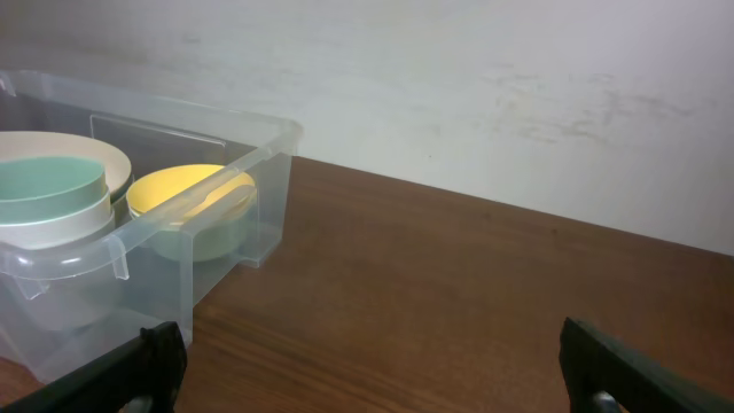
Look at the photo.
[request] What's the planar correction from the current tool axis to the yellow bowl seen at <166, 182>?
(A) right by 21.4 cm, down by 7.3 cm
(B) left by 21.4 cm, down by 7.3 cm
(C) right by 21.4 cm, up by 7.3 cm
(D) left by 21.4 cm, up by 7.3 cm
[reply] (B) left by 21.4 cm, down by 7.3 cm
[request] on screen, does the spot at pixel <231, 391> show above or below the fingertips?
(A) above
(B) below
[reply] (B) below
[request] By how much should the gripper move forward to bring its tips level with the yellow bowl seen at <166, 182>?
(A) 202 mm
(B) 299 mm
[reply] (B) 299 mm
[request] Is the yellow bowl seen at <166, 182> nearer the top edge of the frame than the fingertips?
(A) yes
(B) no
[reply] (A) yes
